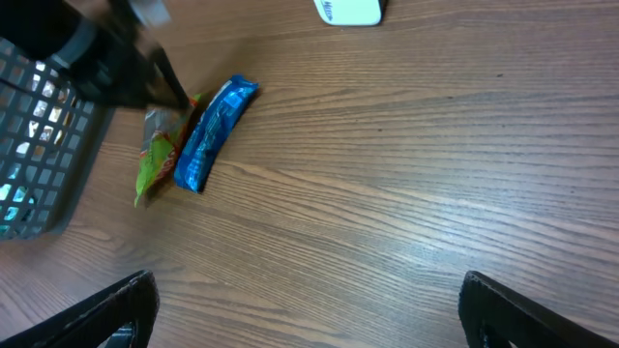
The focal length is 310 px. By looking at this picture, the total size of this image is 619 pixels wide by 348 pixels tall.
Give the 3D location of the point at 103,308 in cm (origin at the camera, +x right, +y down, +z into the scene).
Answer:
(-4.6, 3.1, 7.1)

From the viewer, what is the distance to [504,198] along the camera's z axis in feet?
0.984

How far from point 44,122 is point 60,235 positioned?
229mm

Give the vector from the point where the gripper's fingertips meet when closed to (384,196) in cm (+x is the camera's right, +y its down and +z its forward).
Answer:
(8.8, -0.8, 25.7)

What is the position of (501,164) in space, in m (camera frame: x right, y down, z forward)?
(0.193, -0.008, 0.308)

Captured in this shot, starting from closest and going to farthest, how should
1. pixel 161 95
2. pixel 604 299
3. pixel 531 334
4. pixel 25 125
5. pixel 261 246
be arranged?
pixel 531 334 → pixel 604 299 → pixel 161 95 → pixel 261 246 → pixel 25 125

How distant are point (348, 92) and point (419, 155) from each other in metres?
0.126

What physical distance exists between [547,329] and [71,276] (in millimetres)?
710

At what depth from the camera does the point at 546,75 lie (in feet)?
1.020

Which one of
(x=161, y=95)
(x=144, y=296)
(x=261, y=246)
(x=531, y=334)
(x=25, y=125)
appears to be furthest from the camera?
(x=25, y=125)

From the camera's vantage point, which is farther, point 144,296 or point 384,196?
point 384,196

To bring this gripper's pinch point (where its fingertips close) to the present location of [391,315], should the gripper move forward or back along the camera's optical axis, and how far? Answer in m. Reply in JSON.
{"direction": "forward", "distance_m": 0.223}

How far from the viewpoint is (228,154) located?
0.471 meters

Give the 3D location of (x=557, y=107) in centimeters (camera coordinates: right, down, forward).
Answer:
(24.3, -6.3, 30.0)

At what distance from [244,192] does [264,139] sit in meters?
0.081

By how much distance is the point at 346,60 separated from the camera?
0.422 metres

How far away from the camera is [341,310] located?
1.116 feet

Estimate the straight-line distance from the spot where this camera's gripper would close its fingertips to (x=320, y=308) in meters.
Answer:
0.283

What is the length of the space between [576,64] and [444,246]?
219 mm

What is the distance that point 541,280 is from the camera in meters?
0.272

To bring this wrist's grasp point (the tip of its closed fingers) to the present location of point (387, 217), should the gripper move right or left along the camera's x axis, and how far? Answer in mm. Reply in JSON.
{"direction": "right", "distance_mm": 89}

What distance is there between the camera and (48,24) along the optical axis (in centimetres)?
26.1

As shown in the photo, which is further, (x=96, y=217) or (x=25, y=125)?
(x=96, y=217)

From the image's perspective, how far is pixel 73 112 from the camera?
1.850 feet

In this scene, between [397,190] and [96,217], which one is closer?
[397,190]

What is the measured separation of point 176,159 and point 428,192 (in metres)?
0.367

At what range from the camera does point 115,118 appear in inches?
24.89
